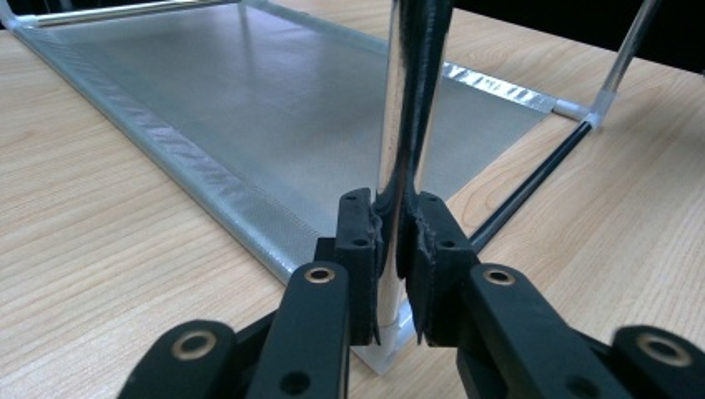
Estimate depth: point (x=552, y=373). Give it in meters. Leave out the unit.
0.05
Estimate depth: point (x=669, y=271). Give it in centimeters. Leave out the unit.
17
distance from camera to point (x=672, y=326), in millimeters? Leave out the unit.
146
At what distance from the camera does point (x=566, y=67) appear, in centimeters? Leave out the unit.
38
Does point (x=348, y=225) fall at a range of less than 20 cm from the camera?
Yes
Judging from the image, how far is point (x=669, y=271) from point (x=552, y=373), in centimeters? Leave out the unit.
17
